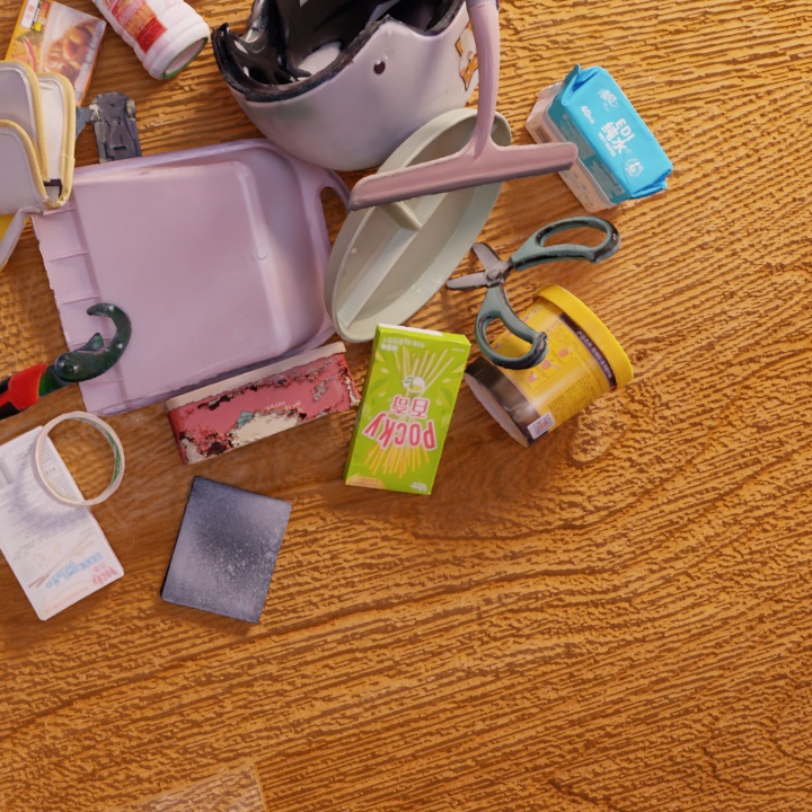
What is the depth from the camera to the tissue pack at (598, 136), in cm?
97.5
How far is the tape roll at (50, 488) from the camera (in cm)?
92.8
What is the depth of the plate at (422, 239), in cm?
89.8
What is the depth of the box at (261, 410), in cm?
93.2
